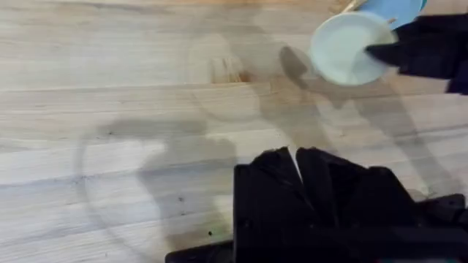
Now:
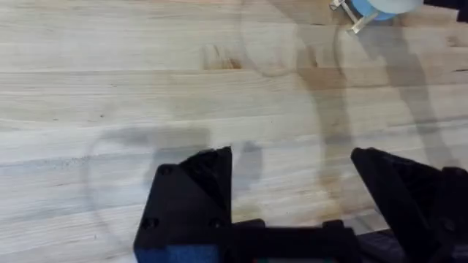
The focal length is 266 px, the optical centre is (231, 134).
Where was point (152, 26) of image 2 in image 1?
[160, 41]
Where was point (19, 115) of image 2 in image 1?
[27, 134]
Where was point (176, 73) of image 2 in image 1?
[184, 88]
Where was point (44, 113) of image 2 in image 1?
[53, 132]
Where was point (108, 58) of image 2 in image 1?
[116, 74]
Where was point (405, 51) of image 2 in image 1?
hidden
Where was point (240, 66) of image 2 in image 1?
[247, 79]
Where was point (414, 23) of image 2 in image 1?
hidden
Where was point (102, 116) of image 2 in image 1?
[111, 133]
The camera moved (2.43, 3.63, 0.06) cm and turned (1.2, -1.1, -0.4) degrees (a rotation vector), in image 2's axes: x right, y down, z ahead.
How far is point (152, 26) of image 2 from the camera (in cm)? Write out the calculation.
In image 1: (160, 41)
Lens distortion: small
Corrected for the turn = (160, 41) rotated by (-1.2, 1.1, 0.4) degrees = (167, 47)
Parallax in y = 47 - 26 = 21 px
Pixels from centre = 47 - 134 = -87 px
Depth = (focal length × move down - pixels from centre × move ahead) / parallax = (266 × 3.63 - (-87) × 0.06) / 21 = (965.58 - (-5.22)) / 21 = 970.8 / 21 = 46.2 cm
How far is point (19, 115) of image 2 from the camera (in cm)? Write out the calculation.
In image 1: (27, 134)
Lens distortion: small
Corrected for the turn = (27, 134) rotated by (-1.2, 1.1, 0.4) degrees = (35, 138)
Parallax in y = 138 - 115 = 23 px
Pixels from centre = 138 - 134 = 4 px
Depth = (focal length × move down - pixels from centre × move ahead) / parallax = (266 × 3.63 - 4 × 0.06) / 23 = (965.58 - 0.24) / 23 = 965.34 / 23 = 42.0 cm
